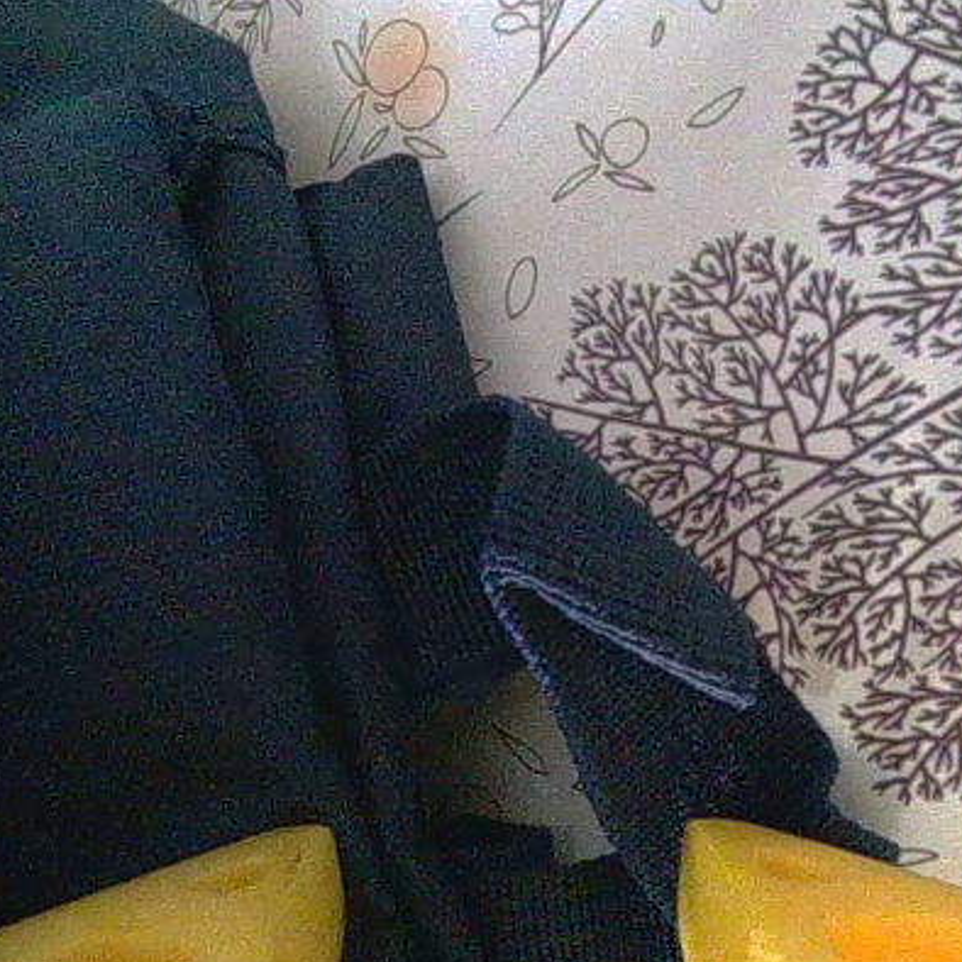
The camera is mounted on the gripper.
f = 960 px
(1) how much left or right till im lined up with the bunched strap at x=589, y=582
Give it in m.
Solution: 0.008 metres to the right
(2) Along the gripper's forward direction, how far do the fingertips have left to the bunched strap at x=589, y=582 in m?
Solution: 0.009 metres
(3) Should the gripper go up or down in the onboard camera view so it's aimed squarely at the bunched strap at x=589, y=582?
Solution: up
